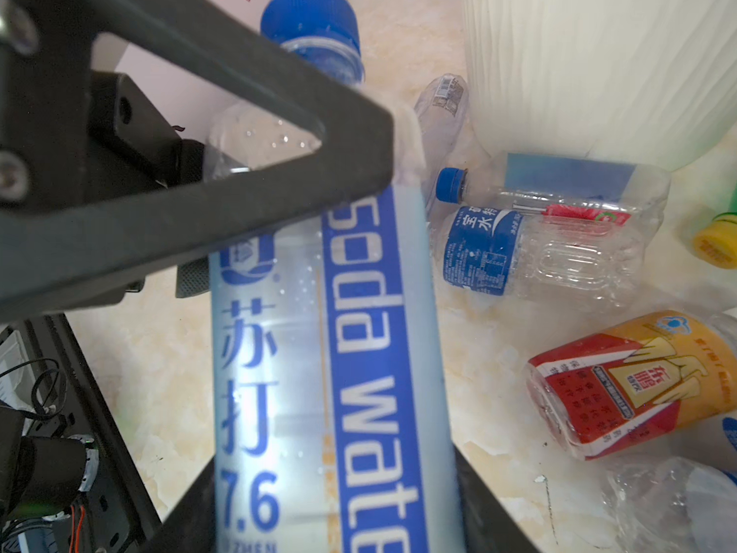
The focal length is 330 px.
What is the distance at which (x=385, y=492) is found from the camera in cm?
6.2

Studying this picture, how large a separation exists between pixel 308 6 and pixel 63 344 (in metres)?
0.539

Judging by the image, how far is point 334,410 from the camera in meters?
0.063

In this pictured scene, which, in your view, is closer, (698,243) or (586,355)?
(586,355)

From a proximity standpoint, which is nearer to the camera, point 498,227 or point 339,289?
point 339,289

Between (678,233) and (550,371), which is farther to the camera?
(678,233)

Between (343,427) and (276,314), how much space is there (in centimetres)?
2.4

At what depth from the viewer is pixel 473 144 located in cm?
37.4

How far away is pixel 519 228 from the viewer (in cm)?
25.5

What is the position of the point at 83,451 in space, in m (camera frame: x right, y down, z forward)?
(-0.279, 0.160, 0.305)

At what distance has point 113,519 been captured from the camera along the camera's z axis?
29.3 centimetres

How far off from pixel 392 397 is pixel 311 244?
0.032m

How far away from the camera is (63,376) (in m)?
0.383

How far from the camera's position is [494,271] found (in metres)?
0.256

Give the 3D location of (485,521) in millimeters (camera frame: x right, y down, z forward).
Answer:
(22, 43, 67)

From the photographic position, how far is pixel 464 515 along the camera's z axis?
7.1 centimetres

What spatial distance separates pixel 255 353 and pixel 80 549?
1.295ft
